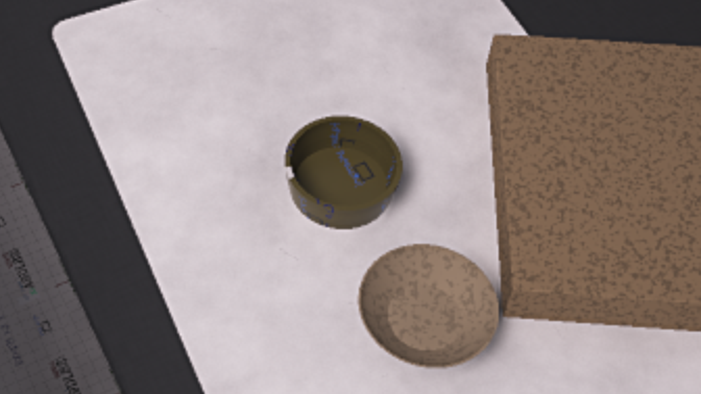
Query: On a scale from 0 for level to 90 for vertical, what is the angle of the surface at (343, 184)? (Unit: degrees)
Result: 0
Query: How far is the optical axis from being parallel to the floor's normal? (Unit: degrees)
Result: 35
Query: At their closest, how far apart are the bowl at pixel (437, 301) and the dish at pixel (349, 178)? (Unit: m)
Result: 0.032
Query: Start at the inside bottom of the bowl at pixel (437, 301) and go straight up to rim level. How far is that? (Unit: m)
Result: 0.017
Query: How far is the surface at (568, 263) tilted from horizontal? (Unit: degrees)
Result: 0
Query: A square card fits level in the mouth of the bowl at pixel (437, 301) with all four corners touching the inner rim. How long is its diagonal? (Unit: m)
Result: 0.085
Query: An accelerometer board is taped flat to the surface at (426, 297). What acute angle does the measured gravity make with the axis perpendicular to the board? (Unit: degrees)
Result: 1
